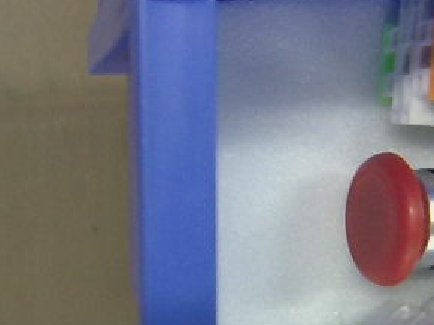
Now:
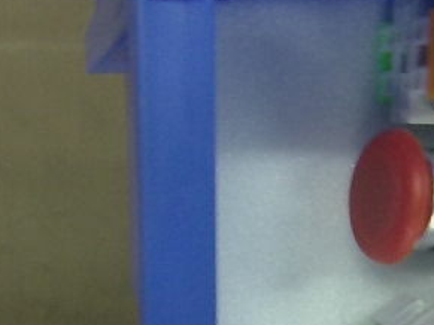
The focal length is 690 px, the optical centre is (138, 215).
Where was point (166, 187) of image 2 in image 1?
moved
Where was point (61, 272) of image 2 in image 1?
out of view
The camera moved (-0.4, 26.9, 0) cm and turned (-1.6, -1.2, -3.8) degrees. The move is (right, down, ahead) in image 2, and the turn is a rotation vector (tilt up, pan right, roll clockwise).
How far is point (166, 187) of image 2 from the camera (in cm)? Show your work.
Same point in image 1: it moved, so can't triangulate
Estimated depth ≈ 9.9 cm
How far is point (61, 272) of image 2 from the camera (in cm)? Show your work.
Same point in image 1: out of view, so can't triangulate
Estimated depth ≈ 38.3 cm
